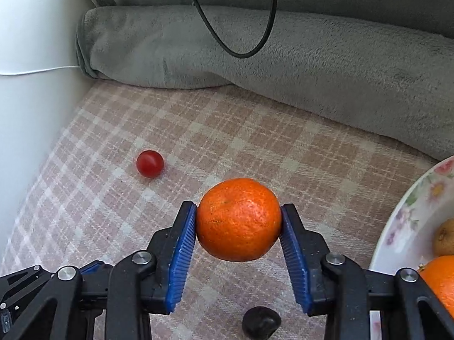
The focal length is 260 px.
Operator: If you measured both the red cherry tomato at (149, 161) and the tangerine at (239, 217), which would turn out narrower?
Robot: The red cherry tomato.
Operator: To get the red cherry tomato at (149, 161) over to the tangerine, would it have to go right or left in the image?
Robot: Right.
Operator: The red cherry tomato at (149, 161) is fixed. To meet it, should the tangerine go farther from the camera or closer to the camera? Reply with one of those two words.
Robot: Farther.
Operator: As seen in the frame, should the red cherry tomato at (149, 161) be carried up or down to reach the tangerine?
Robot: Down.
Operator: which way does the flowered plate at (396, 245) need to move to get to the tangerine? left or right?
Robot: Left.
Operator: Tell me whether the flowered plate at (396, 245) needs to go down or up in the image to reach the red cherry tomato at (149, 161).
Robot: Up.
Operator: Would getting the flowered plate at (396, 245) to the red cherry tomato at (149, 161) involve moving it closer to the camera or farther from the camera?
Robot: Farther.
